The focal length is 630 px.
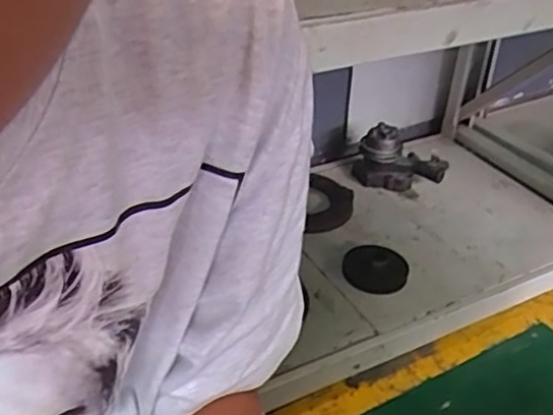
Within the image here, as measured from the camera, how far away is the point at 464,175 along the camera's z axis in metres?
1.650

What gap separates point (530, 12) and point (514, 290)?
605mm

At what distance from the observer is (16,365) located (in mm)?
260

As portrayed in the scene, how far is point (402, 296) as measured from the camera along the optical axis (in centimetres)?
130.4

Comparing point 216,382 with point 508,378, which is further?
point 508,378

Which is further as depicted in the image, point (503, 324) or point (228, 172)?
point (503, 324)

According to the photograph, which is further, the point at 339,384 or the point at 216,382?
the point at 339,384

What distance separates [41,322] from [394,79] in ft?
5.412

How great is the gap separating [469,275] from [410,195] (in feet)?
0.957

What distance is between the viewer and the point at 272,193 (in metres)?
0.294

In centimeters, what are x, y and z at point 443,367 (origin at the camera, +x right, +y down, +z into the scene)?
(33.6, 32.1, 128.1)

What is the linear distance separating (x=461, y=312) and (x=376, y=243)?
0.255m

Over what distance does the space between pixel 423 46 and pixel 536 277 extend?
0.716m

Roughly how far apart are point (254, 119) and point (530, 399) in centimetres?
117.9

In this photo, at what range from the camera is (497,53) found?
178.8cm

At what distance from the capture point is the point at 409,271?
1.359 meters

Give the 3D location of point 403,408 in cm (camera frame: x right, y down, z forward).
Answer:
(23.7, 37.6, 119.4)

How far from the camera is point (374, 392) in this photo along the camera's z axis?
1228 mm

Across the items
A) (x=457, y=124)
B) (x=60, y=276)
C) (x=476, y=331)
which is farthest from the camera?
(x=457, y=124)

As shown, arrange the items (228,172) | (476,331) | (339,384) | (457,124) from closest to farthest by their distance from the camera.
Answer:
(228,172)
(339,384)
(476,331)
(457,124)

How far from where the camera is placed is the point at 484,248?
56.16 inches

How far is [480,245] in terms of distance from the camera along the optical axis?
1442 mm

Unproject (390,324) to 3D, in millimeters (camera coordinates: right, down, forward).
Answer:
(223, 229, 1240)
